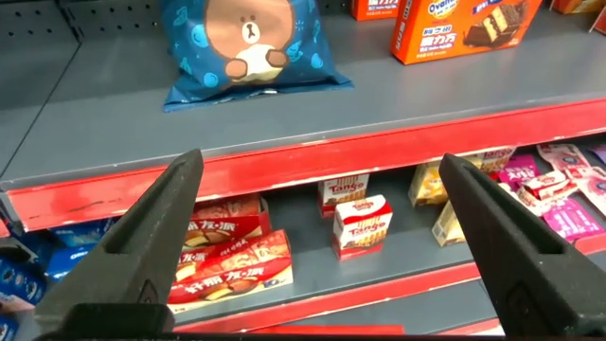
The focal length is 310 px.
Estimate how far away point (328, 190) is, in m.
0.675
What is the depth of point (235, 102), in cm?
36.0
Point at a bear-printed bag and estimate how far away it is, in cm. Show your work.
Location: (251, 51)
Opposite edges: (173, 55), (328, 49)
Span in pixels = sqrt((328 - 173)**2 + (55 - 49)**2) = 155 px
Real span ~ 16.8 cm
Distance = focal length * real span / span in pixels = 310 * 16.8 / 155 = 33.6 cm
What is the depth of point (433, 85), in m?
0.375
